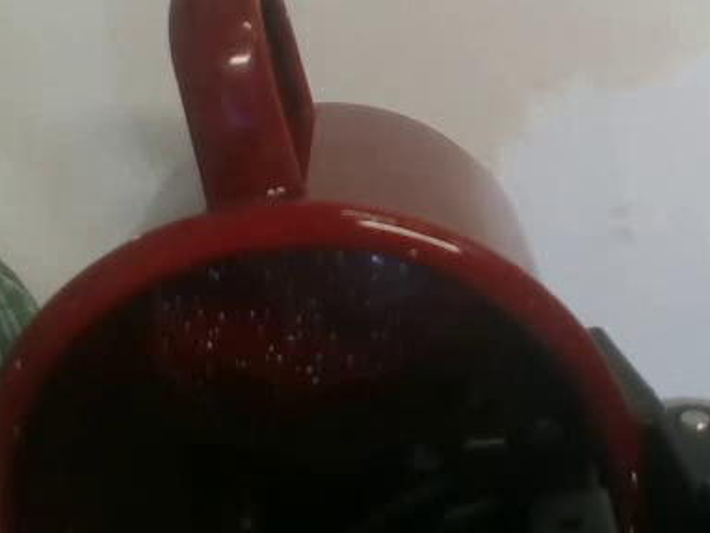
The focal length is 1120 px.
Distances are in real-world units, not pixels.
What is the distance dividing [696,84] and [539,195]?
0.049 meters

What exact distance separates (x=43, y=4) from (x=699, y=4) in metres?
0.177

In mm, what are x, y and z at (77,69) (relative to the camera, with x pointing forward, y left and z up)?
(311, 77, 55)

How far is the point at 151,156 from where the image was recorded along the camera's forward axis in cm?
30.9

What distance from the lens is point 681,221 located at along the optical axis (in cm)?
29.3

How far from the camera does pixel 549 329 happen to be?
0.456 feet

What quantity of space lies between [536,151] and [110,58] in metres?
0.119

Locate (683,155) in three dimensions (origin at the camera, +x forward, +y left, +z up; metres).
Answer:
(0.292, -0.086, 0.029)

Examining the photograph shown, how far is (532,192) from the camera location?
29.7cm

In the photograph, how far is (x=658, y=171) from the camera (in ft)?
0.960

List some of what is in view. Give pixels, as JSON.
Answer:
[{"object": "red mug", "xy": [316, 376]}]

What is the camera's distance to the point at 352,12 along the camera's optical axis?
0.300 meters

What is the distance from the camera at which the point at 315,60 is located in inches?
11.90

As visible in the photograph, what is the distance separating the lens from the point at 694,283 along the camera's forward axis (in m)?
0.294
